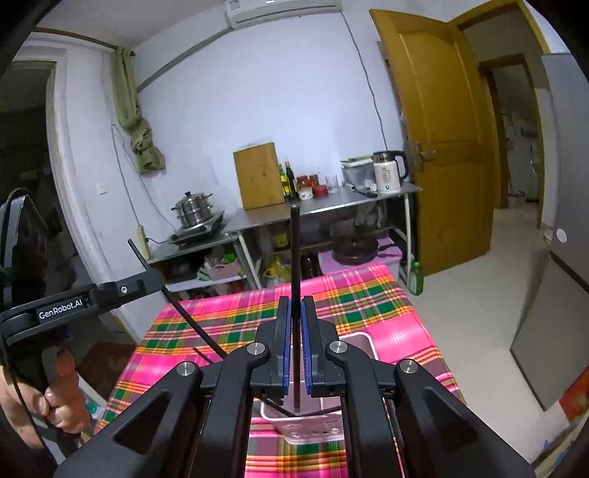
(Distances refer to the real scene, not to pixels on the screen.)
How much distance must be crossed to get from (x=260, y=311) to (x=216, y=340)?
0.144 metres

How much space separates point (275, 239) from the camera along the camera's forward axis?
163.3cm

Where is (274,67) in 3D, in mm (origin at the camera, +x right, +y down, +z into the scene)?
(-135, -1306, 1258)

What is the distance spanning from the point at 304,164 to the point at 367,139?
513 mm

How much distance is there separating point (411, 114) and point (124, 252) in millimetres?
1988

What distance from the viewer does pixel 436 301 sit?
126.8 centimetres

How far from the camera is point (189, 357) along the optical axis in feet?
1.534

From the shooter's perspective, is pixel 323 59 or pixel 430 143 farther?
pixel 323 59

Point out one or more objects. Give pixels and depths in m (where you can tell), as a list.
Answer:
- table [349, 294]: 0.565 m
- pink utensil holder [355, 340]
- kettle [384, 176]: 1.149 m

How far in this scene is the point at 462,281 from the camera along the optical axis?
132.3cm

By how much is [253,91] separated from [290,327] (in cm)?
172.9

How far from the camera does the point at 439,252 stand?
1.426m

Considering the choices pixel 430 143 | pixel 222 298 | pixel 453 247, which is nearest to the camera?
pixel 222 298

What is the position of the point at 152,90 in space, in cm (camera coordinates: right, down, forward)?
(-115.2, -128.0, 124.1)

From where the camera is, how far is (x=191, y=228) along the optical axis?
134.5 cm

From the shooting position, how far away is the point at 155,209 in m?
1.537

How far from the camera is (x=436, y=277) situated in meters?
1.463

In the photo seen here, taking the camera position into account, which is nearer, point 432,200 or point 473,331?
point 473,331
